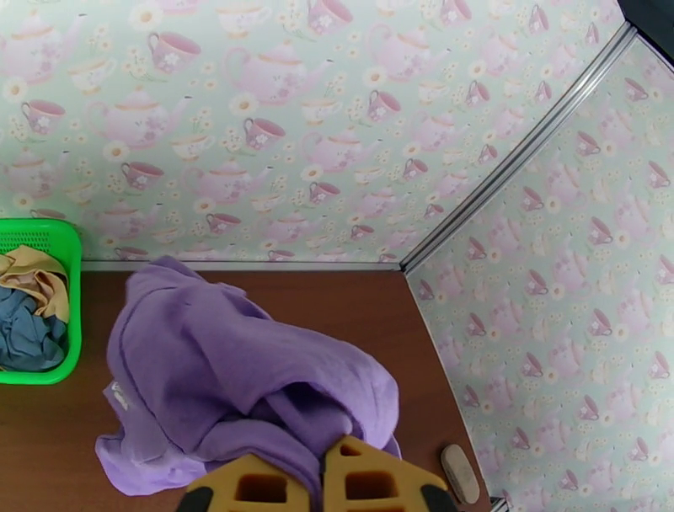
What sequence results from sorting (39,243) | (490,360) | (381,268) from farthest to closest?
1. (381,268)
2. (490,360)
3. (39,243)

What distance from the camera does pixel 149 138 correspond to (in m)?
0.413

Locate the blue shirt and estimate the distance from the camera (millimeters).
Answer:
(25,333), 371 millimeters

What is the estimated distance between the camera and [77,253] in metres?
0.444

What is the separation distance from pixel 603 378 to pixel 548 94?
615 mm

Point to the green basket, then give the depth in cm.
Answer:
(74, 253), 44.3 cm

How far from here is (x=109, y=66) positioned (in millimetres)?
300

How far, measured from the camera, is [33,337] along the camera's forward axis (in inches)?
14.82

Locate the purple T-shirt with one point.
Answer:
[227, 379]

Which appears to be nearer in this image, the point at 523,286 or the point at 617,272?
the point at 617,272

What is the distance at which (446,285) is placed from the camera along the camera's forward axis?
2.956 feet

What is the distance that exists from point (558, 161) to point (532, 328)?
385mm

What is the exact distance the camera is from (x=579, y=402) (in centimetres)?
57.3

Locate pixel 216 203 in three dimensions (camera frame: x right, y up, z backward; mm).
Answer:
(-173, 104, -570)

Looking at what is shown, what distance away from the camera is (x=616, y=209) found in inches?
20.49

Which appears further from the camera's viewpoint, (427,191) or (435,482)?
(427,191)

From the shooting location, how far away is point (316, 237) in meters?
0.757

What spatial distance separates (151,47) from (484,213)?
787mm

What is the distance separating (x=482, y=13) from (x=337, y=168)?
1.214 feet

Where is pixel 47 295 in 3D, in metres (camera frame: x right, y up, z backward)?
(-0.422, -0.045, -0.419)
